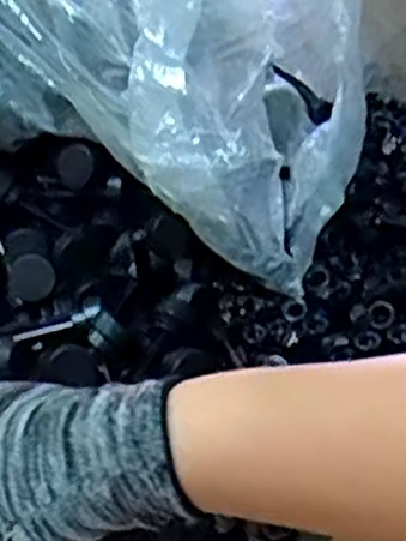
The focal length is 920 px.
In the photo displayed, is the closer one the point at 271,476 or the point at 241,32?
the point at 271,476

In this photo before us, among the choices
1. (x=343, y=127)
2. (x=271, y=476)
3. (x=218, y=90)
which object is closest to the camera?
(x=271, y=476)

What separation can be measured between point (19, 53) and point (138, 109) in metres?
0.082

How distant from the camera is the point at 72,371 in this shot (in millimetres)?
441

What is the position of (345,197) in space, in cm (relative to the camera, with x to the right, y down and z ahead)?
(8.3, -4.3, 55.9)

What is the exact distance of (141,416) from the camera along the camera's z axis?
295 millimetres

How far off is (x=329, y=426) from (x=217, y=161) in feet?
0.782

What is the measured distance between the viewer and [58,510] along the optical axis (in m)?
0.295

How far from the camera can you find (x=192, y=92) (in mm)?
491

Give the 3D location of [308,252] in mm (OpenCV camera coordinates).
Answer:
(61, -10, 545)

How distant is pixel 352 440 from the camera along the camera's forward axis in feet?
0.929

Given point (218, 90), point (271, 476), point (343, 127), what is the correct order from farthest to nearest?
point (343, 127), point (218, 90), point (271, 476)

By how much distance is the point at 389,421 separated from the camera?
0.280 metres

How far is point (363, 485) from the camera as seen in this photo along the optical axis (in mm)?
286

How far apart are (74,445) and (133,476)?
0.022 m

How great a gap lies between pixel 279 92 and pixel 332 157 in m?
0.086

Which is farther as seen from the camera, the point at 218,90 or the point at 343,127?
the point at 343,127

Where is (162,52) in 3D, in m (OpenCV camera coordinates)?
(-0.022, -0.114, 0.491)

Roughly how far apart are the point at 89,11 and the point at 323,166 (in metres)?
0.164

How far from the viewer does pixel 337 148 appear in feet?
1.822

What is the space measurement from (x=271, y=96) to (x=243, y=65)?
4.84 inches

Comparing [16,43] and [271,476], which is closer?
[271,476]

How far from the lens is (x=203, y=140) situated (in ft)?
1.624
